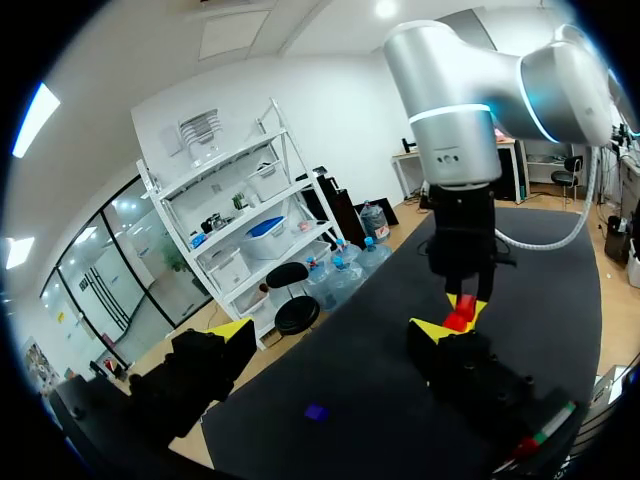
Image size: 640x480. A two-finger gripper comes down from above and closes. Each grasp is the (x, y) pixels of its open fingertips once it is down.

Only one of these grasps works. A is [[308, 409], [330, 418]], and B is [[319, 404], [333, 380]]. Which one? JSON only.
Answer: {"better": "A", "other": "misses"}

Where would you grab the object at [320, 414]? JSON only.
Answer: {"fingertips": [[313, 425], [322, 403]]}

